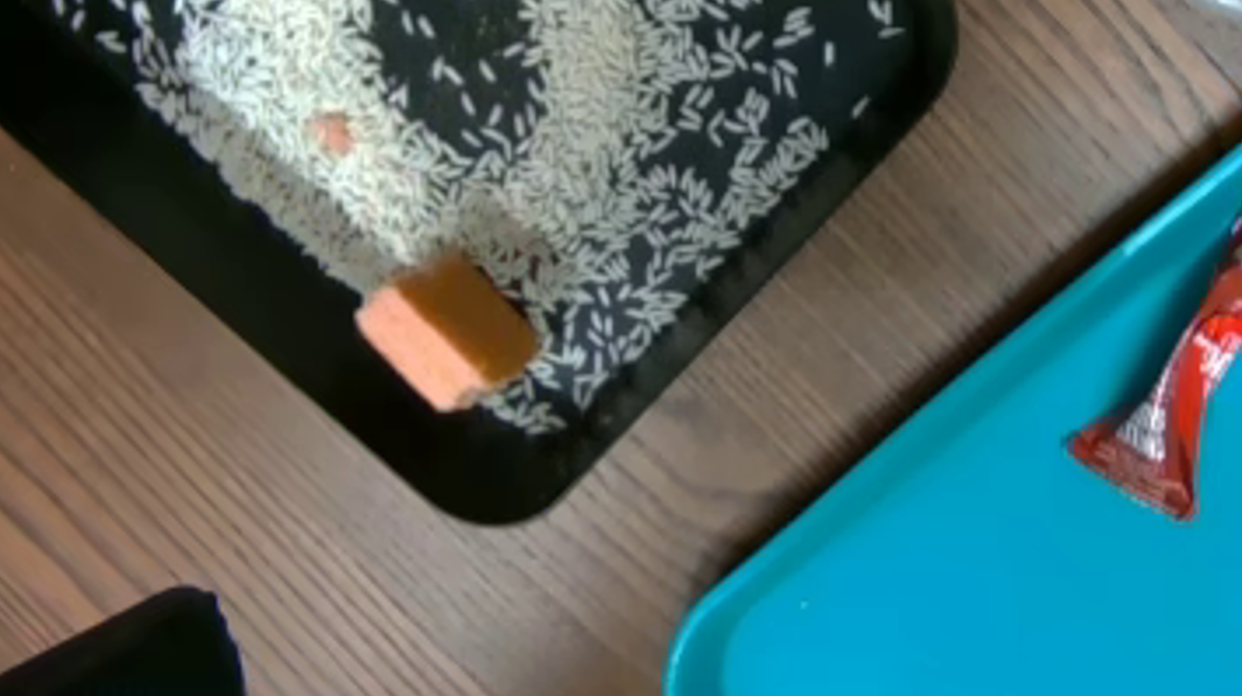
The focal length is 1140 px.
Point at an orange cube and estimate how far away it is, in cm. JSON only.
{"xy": [442, 323], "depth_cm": 28.8}
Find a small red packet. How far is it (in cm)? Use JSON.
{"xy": [1142, 445], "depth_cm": 28.7}
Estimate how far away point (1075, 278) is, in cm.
30.3
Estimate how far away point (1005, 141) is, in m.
0.297
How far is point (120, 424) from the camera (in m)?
0.349
